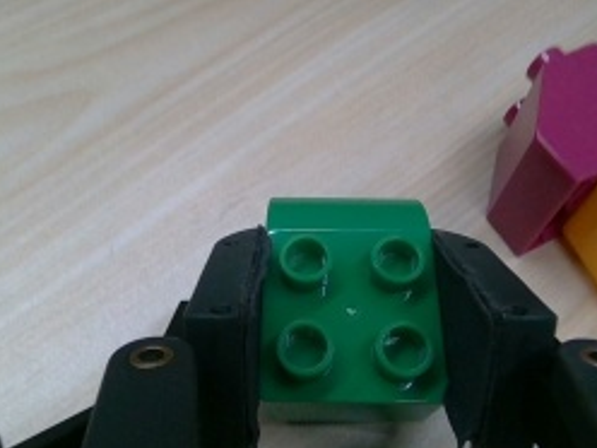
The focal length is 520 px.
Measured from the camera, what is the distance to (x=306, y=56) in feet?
0.538

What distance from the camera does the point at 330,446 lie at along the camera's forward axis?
10.4 cm

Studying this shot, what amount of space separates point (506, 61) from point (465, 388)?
0.394ft

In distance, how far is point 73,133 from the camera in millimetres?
148

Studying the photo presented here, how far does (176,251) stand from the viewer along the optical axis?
0.423 feet

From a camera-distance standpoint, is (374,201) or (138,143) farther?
(138,143)

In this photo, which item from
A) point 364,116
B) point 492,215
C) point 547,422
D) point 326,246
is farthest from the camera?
point 364,116

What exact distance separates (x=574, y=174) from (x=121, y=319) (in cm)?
10.2

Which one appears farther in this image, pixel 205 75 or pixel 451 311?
pixel 205 75

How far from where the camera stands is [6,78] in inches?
6.29

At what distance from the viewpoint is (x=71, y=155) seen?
14.4 cm

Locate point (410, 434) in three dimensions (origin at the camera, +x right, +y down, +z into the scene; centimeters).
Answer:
(2.3, 4.3, 10.6)

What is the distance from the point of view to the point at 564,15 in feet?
0.573

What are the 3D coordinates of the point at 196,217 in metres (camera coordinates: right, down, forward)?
(-0.026, -0.001, 0.134)

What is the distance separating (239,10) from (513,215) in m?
0.111

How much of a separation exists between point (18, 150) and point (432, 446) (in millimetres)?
130

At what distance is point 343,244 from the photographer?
0.096 meters

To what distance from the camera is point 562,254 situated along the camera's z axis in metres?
0.127

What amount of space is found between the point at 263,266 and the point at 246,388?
0.074 ft

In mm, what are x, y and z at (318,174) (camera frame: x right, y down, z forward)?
(5, -13, 141)

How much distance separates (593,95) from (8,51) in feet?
0.542

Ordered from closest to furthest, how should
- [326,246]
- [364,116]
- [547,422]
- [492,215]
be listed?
[547,422], [326,246], [492,215], [364,116]

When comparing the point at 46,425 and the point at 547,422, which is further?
the point at 46,425
